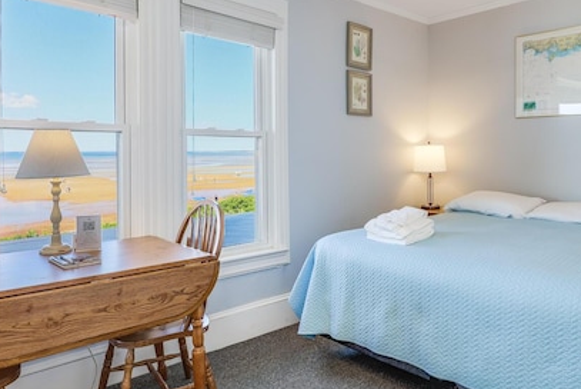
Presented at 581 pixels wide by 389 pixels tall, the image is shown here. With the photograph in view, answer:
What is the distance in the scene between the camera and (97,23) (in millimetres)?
2371

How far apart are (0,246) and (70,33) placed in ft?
3.41

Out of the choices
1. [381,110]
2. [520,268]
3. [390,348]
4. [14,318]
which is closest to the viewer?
[14,318]

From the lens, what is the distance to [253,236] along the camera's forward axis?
306cm

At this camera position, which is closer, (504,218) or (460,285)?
(460,285)

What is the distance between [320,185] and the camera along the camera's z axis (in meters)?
3.26

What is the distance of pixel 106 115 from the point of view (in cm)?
243

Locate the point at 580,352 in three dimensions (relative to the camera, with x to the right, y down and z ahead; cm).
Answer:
(99, 54, 151)

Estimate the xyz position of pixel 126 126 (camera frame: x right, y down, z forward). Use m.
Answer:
(-0.84, -0.36, 2.45)

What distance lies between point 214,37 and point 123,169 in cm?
94

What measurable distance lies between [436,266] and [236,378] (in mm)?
1157

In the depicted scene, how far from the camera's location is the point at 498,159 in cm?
357

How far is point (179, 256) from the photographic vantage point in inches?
76.2

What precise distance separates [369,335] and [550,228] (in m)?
1.34

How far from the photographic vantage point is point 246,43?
282 centimetres

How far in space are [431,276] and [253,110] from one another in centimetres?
160

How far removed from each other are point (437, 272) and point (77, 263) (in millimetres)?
1446

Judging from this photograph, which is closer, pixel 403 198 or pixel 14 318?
pixel 14 318

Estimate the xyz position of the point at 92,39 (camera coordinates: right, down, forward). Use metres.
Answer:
(-0.99, -0.79, 2.36)

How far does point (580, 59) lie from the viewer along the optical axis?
3030 millimetres

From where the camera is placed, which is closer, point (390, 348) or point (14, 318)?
point (14, 318)

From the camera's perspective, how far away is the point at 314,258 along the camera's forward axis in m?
2.55

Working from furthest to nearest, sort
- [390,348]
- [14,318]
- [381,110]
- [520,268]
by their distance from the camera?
[381,110]
[390,348]
[520,268]
[14,318]
